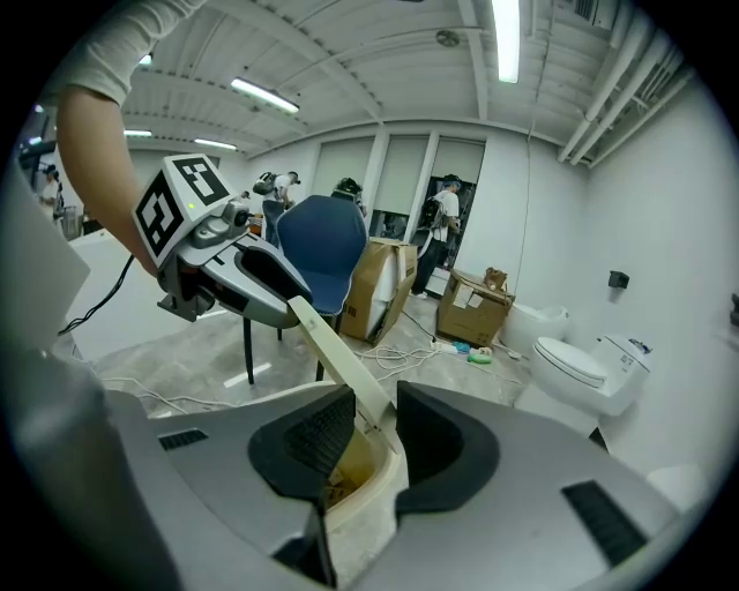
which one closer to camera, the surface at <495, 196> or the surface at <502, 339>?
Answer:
the surface at <502, 339>
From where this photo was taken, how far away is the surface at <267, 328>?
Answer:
~3.4 ft
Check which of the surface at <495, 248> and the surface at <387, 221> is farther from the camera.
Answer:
the surface at <387, 221>
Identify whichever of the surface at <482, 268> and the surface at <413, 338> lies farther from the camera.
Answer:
the surface at <482, 268>
